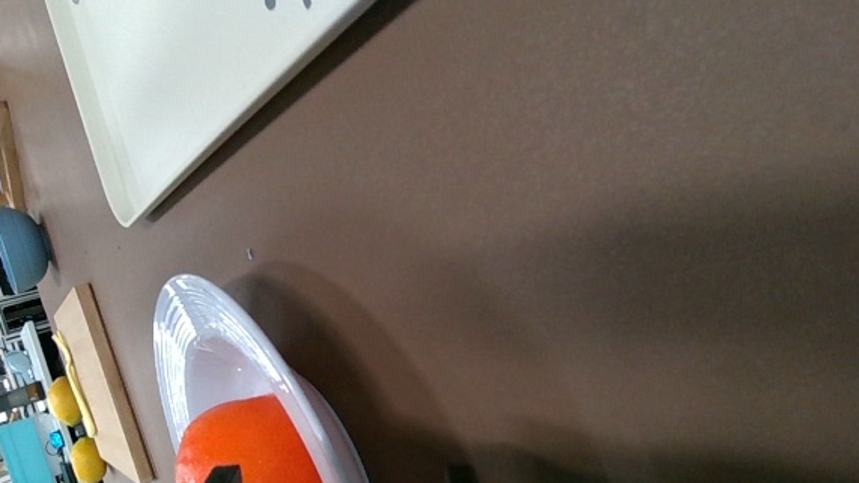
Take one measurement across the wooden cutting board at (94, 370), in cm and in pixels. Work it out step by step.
Real size: about 23.4 cm
Endpoints: (69, 295), (131, 479)
Size in pixels = sqrt((131 - 69)^2 + (479 - 295)^2) = 194 px
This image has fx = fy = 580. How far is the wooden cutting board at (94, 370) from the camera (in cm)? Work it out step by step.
Distance from the camera = focal length * real size / size in pixels = 580 * 23.4 / 194 = 70.0 cm
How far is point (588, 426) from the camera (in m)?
0.14
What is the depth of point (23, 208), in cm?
95.9
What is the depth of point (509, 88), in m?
0.13
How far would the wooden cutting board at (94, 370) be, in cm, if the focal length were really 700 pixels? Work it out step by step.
Distance from the camera = focal length * real size / size in pixels = 700 * 23.4 / 194 = 84.4 cm
